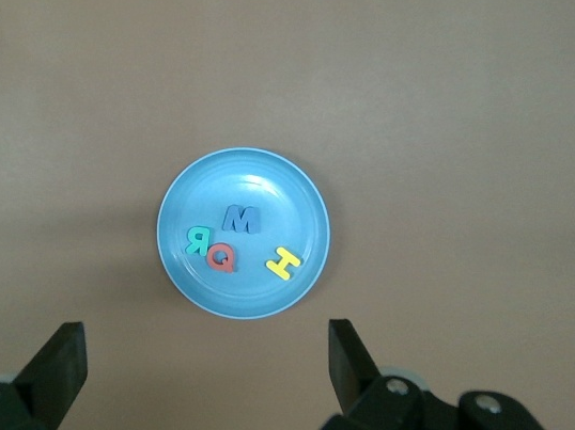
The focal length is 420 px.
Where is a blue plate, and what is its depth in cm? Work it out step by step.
Position in the image: (244, 226)
Endpoints: (157, 233), (329, 233)
Apparent size = 329 - 157 = 172 px
True size ≈ 19.7 cm
Distance from the camera = focal length · true size / apparent size = 420 · 19.7 / 172 = 48.1 cm
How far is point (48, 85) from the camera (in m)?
0.512
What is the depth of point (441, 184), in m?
0.474
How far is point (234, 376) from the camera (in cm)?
50.3
